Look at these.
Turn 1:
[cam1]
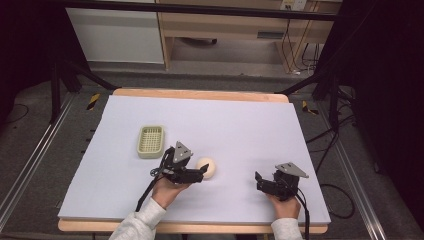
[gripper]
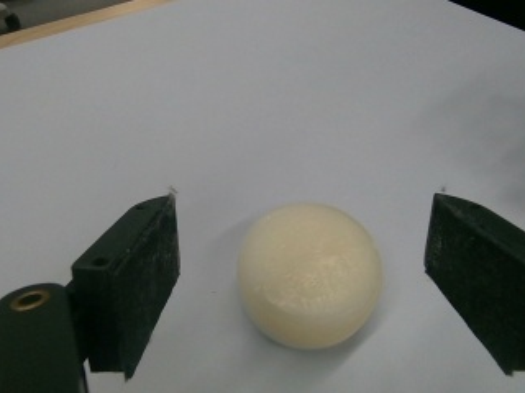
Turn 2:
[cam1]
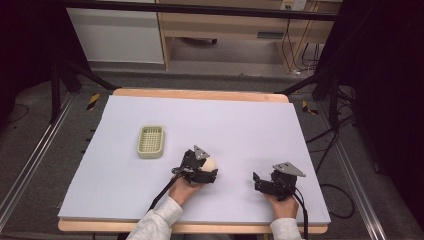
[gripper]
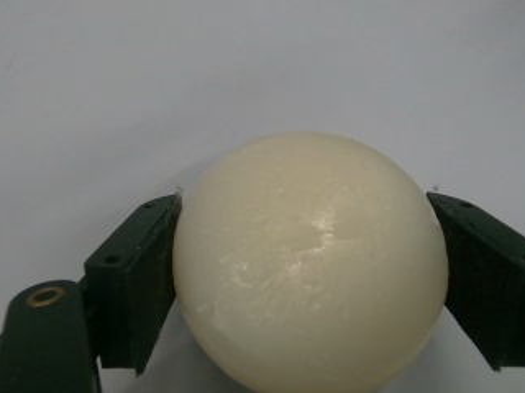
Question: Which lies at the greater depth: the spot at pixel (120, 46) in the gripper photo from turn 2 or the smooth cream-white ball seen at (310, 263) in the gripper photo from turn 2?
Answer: the spot at pixel (120, 46) in the gripper photo from turn 2

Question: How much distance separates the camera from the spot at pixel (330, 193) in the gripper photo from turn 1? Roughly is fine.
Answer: 222 mm

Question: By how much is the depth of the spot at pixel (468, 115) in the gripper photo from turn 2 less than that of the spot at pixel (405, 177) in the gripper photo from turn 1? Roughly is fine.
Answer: 90 mm

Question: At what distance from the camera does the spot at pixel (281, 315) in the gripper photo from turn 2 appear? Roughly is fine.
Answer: 68 mm

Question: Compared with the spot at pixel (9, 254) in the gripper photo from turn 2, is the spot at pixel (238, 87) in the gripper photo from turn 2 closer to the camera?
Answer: no

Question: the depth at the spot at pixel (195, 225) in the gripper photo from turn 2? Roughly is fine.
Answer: 81 mm

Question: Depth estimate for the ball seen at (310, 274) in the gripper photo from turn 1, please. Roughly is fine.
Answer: 152 mm

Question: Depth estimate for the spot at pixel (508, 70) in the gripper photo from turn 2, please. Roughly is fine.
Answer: 156 mm

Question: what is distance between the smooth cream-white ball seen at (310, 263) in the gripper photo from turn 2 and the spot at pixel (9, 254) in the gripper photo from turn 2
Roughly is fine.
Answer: 97 mm

